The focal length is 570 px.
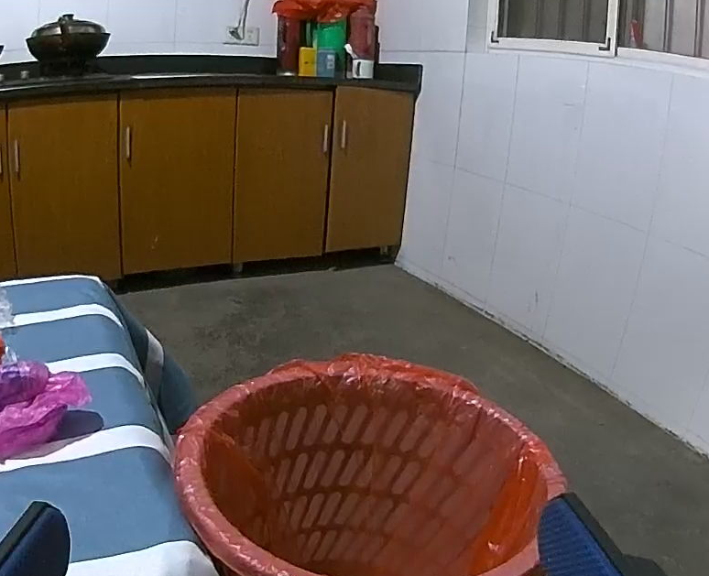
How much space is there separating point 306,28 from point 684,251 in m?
1.83

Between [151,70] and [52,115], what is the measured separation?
72.2 centimetres

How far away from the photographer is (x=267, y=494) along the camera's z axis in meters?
0.48

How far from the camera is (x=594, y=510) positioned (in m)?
1.08

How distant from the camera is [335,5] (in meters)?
2.28

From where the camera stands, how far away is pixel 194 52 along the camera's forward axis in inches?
89.67

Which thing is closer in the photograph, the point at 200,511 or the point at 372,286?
the point at 200,511

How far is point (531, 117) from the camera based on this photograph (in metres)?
1.76

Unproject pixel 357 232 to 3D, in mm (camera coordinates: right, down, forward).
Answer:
(15, -234, 2357)

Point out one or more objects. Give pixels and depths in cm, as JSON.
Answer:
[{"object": "white tiled wall", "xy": [627, 259], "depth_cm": 149.8}, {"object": "purple-pink bag", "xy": [25, 390], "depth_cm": 36.6}, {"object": "orange basket", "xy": [360, 488], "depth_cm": 53.9}]

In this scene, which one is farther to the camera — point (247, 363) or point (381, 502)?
point (247, 363)

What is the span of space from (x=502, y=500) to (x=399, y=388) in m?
0.14

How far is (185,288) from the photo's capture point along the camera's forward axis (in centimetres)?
204.3

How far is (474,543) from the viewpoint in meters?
0.44

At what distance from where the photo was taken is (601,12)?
5.431 feet

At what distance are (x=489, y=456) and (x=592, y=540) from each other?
0.39 meters

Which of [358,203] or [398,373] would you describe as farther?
[358,203]

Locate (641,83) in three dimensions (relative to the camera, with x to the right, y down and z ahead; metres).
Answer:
(0.817, -0.589, 1.380)
